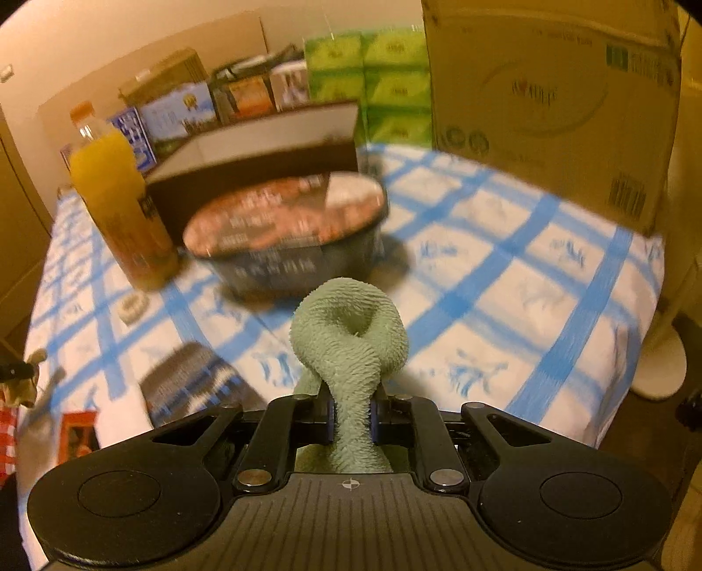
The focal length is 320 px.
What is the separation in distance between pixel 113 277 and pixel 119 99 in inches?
53.16

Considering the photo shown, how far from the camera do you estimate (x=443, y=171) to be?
1.606 ft

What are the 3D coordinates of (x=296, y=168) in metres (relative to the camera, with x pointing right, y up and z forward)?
(-0.063, 0.159, 0.360)

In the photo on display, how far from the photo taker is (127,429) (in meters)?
0.23

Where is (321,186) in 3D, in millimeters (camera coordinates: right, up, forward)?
(-30, 126, 335)

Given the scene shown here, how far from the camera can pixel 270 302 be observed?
34.3 cm

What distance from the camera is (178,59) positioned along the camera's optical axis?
1101 mm

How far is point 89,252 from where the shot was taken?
53.2cm

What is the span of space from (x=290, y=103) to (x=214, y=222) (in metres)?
0.53

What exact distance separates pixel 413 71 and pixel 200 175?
1.343ft

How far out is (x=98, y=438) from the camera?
0.23 meters

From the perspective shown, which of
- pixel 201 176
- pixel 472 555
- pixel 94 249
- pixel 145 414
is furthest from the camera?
pixel 94 249

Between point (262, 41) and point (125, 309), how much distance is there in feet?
6.31

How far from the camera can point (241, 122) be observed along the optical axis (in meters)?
0.54

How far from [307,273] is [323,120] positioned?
37.9cm

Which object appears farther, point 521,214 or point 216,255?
point 521,214

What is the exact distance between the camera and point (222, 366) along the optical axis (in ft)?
0.90

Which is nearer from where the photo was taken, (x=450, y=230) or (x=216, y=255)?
(x=216, y=255)

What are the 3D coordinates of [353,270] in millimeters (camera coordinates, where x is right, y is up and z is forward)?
(4, 33, 322)

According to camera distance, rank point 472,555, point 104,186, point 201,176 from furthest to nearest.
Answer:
point 201,176 > point 104,186 > point 472,555

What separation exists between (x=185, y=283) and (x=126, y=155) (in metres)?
0.19

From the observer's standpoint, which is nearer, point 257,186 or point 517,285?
point 517,285

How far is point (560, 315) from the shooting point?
0.893 ft
